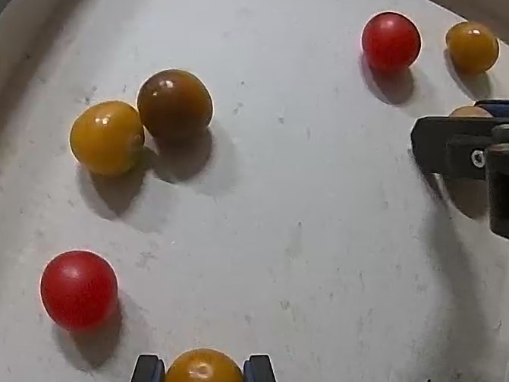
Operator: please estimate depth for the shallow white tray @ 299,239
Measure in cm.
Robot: approx. 14.2 cm
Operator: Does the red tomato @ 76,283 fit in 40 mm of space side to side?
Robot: yes
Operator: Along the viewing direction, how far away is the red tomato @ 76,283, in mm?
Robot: approx. 117 mm
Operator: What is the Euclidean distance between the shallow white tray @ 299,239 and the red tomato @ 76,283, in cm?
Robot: approx. 6.8 cm
